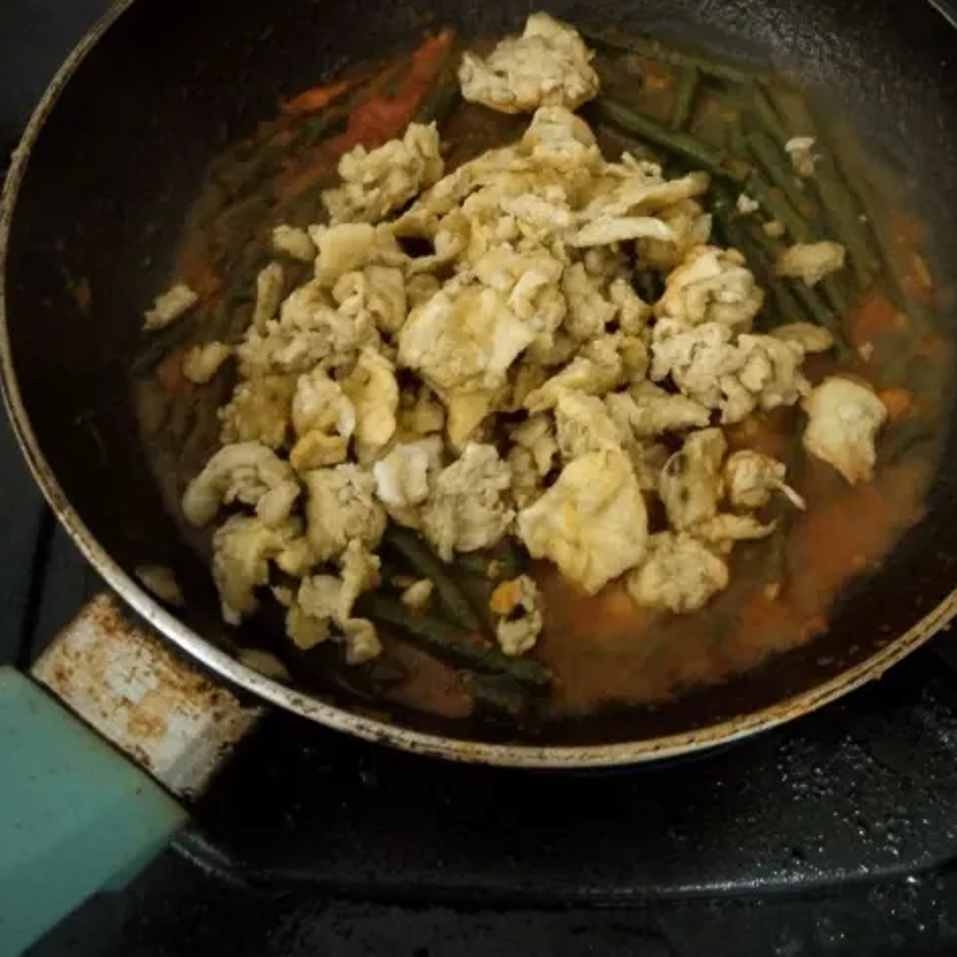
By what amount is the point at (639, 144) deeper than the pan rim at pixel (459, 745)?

By about 14.2 centimetres.

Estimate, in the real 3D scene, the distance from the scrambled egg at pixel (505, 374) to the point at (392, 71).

Best guess: 12.2 centimetres.

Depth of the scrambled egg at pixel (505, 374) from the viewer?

It's roughly 53.2 centimetres from the lens.

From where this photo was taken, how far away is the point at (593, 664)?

51.0 centimetres, roughly.

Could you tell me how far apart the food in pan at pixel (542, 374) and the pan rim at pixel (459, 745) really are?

Approximately 12.2 centimetres.

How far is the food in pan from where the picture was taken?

About 54.1 centimetres.

